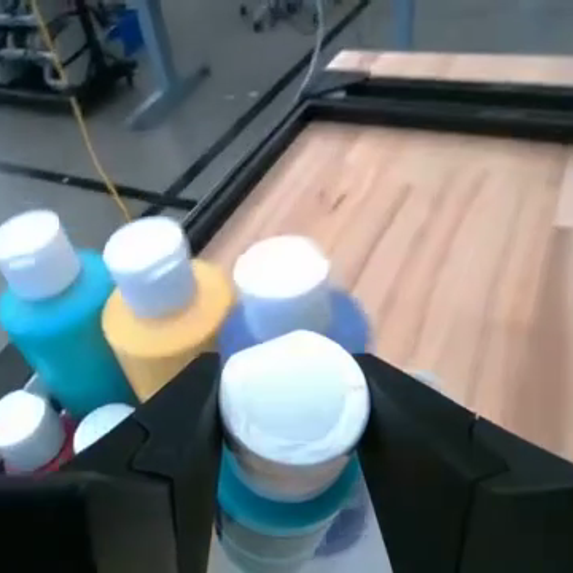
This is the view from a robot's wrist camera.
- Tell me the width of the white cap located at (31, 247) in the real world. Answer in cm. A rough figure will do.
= 3
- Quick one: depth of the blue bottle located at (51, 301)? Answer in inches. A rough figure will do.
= 8
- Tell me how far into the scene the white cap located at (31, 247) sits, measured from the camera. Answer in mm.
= 186
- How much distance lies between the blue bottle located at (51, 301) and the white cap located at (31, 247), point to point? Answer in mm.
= 22
